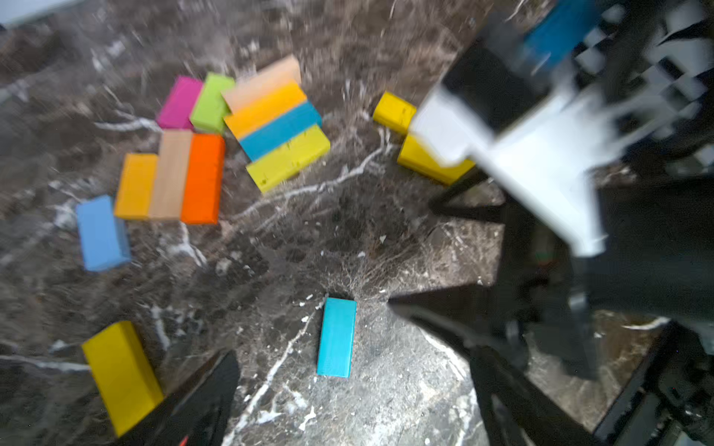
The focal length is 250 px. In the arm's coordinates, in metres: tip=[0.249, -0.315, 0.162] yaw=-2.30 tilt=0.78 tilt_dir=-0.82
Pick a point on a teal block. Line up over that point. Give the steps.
Teal block: pixel (336, 336)
Spot straight below the gripper: (337, 324)
Offset right in the image ~ 0.000 m
Offset up in the image ~ -0.008 m
Image right, in the arm's axes = (cos(yaw), sin(yaw)) = (cos(-2.30), sin(-2.30)) = (-0.666, -0.746)
Image up, in the arm's axes = (-sin(yaw), cos(yaw)) = (0.746, -0.666)
Move = offset right * image right + offset up * image up = 0.000 * (-0.666, -0.746) + (-0.008) * (0.746, -0.666) = (-0.006, 0.005) m
Goal = tip + move = (0.249, -0.315) + (-0.006, 0.005) = (0.243, -0.310) m
Distance to move = sqrt((-0.006)**2 + 0.005**2) = 0.008 m
Already lined up (within 0.02 m)? 0.008 < 0.02, so yes
